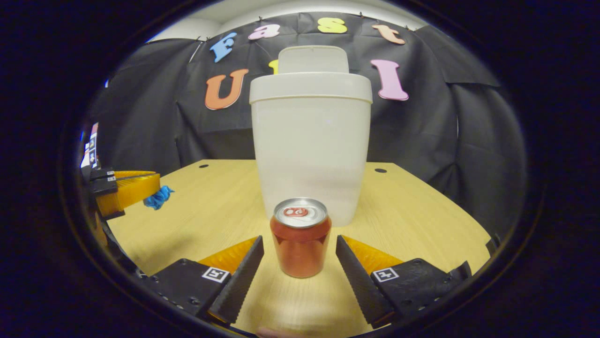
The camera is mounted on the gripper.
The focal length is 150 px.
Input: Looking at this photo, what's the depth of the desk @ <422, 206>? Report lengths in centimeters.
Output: 29.2 cm
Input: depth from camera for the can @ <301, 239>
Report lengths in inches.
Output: 5.2 in
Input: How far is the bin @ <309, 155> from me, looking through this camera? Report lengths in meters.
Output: 0.224 m
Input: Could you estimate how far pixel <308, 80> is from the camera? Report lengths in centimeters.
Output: 17.3 cm
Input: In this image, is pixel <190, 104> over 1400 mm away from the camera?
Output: nope
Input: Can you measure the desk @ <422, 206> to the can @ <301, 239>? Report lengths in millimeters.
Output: 365 mm
